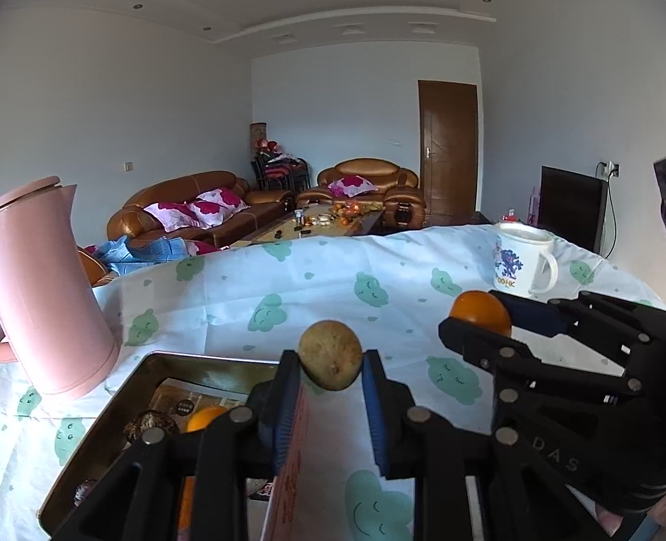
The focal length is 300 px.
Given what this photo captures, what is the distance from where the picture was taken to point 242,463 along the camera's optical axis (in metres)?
0.062

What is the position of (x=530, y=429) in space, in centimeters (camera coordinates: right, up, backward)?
(6.3, -4.9, -6.7)

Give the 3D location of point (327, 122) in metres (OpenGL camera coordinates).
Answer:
(-0.072, 2.249, -4.038)

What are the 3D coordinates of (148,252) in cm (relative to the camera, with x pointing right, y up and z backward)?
(-94.7, 10.0, -128.9)

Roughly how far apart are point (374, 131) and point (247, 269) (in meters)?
4.163

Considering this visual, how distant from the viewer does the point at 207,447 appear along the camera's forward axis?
0.199ft

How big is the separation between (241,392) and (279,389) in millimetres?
174

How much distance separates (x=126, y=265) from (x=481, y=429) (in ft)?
4.331

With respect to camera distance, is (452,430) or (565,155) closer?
(452,430)

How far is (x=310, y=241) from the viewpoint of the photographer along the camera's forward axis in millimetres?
442

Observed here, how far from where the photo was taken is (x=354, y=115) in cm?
392.7

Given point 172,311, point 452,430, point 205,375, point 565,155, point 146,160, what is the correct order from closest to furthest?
1. point 452,430
2. point 205,375
3. point 172,311
4. point 565,155
5. point 146,160

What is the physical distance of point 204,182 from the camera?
9.734ft

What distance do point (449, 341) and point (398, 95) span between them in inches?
176.23

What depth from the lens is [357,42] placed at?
344.8cm

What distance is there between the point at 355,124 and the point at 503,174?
2.210 meters

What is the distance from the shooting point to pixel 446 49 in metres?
3.196

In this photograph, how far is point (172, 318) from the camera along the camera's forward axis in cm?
34.2

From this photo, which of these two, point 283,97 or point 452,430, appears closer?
point 452,430

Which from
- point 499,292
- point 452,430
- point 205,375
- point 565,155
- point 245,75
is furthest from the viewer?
point 245,75

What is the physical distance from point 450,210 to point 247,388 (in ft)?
14.641

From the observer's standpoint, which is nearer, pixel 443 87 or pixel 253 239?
pixel 253 239

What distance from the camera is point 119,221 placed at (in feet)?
6.546
